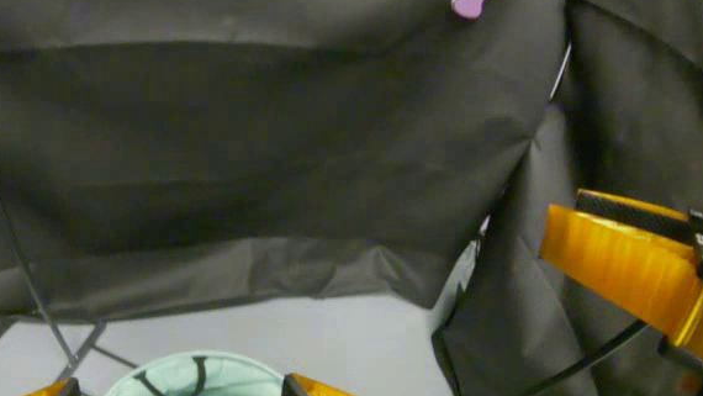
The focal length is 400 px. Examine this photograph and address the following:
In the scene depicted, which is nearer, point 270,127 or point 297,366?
point 270,127

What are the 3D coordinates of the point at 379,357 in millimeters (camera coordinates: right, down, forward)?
(120, 530, 1120)

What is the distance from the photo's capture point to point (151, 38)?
52.6 cm

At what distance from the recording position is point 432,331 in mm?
1265

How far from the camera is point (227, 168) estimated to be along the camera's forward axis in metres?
0.787

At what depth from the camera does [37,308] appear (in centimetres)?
74.1

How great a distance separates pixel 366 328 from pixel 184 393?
0.755m

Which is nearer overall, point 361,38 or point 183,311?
point 361,38

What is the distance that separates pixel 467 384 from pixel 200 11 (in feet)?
4.150

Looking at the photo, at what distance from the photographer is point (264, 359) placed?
0.979 metres

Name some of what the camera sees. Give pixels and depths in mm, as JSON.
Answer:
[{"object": "pale floor", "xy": [361, 345], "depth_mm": 1127}]

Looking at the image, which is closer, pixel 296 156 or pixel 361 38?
pixel 361 38

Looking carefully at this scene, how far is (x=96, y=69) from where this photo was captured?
50.4cm

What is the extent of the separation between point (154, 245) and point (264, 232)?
28.7cm

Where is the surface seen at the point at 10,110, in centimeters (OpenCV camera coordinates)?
(-53.7, -18.2, 45.3)

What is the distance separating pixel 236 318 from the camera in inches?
41.40

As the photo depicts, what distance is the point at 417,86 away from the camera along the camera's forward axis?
86.0 centimetres

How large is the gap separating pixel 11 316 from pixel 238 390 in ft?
2.442
